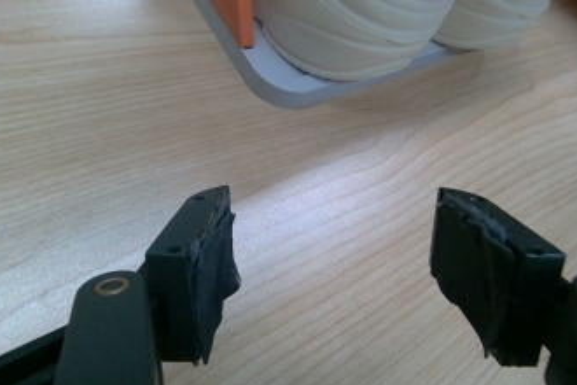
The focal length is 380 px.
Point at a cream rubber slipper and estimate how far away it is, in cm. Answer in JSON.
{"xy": [348, 39], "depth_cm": 16.2}
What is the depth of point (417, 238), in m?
0.184
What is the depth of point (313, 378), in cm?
14.1
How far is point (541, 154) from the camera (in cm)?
24.4
